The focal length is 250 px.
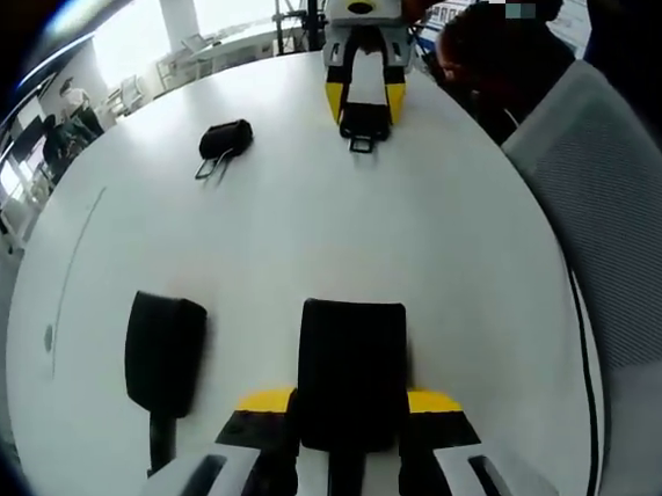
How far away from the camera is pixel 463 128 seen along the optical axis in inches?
9.62

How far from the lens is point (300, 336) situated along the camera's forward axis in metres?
0.10

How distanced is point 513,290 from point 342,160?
0.576ft

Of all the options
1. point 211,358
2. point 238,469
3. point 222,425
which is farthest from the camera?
point 211,358

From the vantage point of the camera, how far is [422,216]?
173 millimetres

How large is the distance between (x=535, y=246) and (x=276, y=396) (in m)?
0.22

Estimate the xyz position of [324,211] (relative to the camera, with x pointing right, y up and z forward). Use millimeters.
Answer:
(-5, 27, 181)

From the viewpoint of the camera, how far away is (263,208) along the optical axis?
7.39 inches

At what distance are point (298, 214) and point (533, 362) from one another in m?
0.20

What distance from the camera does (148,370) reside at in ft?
0.33

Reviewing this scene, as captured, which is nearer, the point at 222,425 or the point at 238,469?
the point at 238,469

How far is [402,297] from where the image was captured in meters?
0.14

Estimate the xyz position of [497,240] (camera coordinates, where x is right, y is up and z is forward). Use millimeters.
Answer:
(129, 9, 159)

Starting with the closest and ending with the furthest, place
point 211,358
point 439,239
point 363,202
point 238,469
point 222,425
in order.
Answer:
1. point 238,469
2. point 222,425
3. point 211,358
4. point 439,239
5. point 363,202

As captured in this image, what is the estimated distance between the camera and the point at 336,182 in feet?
0.64

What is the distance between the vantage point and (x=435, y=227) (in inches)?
6.58

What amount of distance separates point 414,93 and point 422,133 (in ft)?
0.42

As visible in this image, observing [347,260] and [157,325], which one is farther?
[347,260]

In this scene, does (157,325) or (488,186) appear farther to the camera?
(488,186)

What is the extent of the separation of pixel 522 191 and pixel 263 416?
27.3 cm

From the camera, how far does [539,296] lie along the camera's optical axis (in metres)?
0.13

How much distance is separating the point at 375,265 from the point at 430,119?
0.707 ft

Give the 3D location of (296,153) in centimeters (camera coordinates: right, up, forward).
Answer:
(-3.4, 9.1, 22.3)
